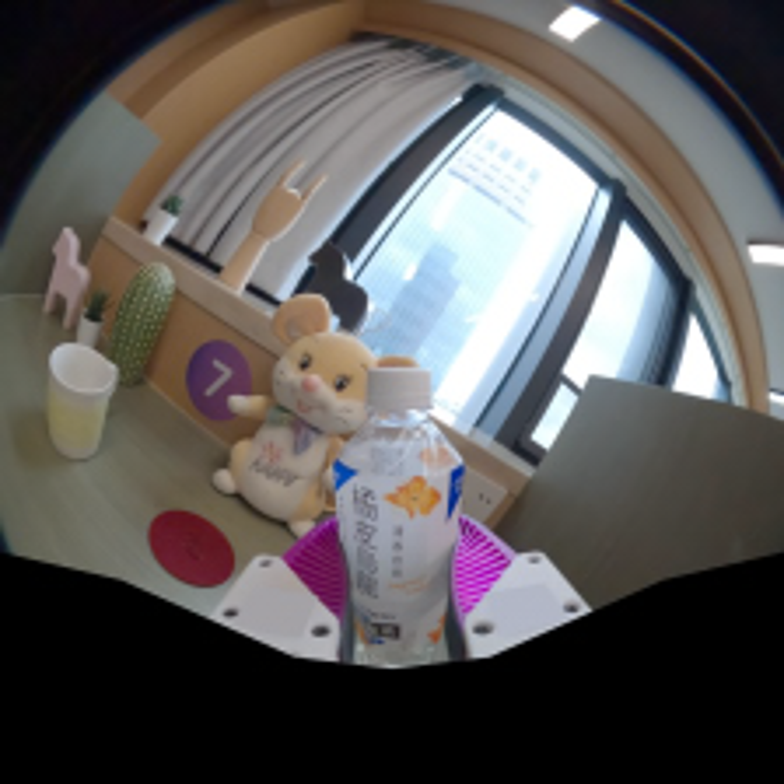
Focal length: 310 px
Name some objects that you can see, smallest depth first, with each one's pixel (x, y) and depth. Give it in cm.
red round coaster: [190, 547]; 20.4 cm
plush mouse toy: [285, 470]; 31.7 cm
purple round sign: [218, 369]; 39.3 cm
wooden hand sculpture: [281, 208]; 45.5 cm
black animal figurine: [327, 274]; 45.6 cm

